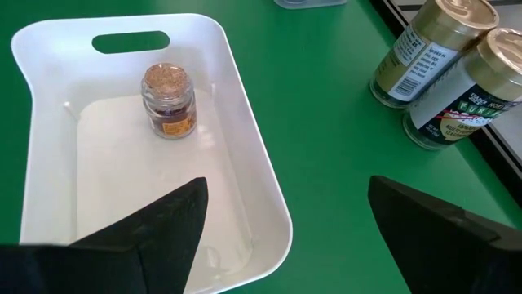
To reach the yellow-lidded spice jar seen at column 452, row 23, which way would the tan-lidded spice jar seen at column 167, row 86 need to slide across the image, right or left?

right

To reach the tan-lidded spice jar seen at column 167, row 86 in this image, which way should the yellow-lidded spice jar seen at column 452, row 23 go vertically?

down

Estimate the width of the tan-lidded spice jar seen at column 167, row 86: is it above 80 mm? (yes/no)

No.

